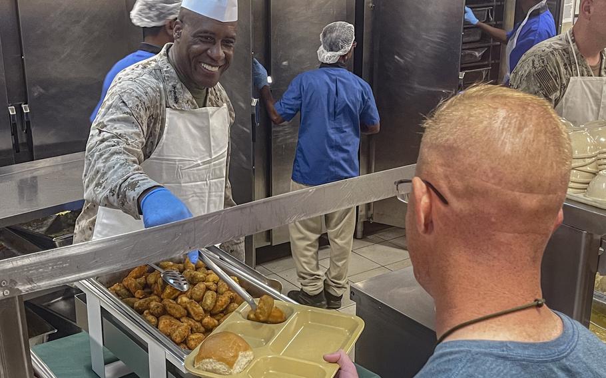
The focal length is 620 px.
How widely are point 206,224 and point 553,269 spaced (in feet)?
3.81

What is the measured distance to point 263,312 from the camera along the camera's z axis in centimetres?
153

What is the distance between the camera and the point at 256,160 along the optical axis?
419 centimetres

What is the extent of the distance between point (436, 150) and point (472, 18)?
373 cm

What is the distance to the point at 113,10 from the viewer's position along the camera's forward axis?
3.67m

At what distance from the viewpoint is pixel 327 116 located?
3805 mm

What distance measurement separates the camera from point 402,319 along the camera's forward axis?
178 cm

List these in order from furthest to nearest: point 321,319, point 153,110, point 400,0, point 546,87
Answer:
point 400,0, point 546,87, point 153,110, point 321,319

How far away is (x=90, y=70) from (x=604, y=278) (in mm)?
2904

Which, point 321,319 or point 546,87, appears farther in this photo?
point 546,87

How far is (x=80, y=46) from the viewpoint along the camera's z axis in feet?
11.7

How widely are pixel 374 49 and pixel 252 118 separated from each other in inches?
50.9

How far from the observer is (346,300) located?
13.4 feet

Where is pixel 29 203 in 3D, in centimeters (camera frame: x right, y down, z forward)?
(-117, 6, 268)

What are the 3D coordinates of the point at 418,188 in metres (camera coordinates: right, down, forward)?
(0.17, 0.00, 0.93)

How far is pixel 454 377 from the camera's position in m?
0.84

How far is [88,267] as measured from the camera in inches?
40.8

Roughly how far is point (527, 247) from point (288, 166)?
345 centimetres

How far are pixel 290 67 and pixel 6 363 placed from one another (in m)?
3.34

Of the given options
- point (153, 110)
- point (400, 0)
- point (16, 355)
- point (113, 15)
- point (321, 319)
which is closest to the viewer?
point (16, 355)

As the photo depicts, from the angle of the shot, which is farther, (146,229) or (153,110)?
(153,110)

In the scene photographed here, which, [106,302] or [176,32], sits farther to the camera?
[176,32]

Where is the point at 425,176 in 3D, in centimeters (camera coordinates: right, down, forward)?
(18, -2, 94)
